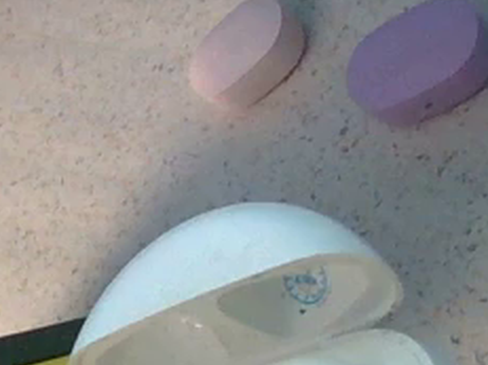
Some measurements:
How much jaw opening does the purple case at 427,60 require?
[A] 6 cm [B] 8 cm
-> [A]
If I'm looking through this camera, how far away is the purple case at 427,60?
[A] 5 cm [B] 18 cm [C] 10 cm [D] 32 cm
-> [D]
